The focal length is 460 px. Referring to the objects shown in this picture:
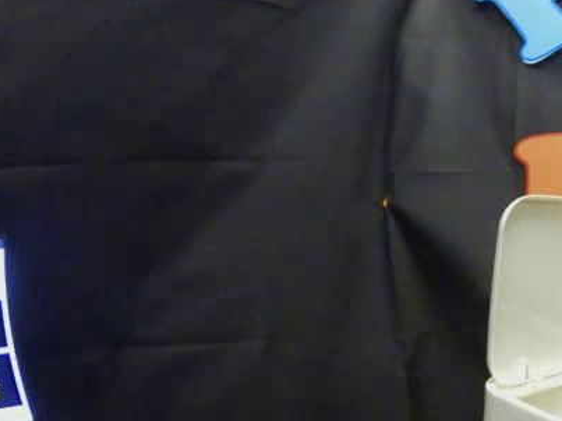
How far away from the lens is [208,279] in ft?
2.506

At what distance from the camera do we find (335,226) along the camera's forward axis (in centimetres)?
83.5

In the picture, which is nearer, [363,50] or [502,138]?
[502,138]

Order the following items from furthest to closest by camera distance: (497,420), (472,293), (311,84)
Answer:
(311,84) > (472,293) > (497,420)

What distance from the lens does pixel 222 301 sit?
0.765 meters

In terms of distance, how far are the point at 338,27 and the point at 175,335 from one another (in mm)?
722

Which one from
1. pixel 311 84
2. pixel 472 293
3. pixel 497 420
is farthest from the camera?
pixel 311 84

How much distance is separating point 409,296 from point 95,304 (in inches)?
22.93

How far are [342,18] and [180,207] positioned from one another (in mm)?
526

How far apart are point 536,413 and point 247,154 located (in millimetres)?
666

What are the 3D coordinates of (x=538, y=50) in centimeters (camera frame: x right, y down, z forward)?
(43.1, -37.1, 70.0)

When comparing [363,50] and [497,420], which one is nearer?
[497,420]

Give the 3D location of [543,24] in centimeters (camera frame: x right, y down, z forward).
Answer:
(43.8, -44.4, 69.9)

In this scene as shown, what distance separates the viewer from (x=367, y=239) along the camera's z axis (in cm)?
85.3

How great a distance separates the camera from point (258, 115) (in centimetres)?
81.1

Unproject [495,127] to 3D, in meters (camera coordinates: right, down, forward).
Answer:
(0.368, -0.185, 0.734)

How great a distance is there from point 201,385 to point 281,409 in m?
0.161

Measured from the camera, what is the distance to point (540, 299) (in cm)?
32.4

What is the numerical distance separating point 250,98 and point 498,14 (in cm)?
52.4

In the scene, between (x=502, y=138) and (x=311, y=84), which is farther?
(x=311, y=84)

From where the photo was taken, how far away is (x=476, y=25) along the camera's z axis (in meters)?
0.815

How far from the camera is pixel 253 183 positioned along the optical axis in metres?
0.798

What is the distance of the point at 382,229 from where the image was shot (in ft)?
2.847
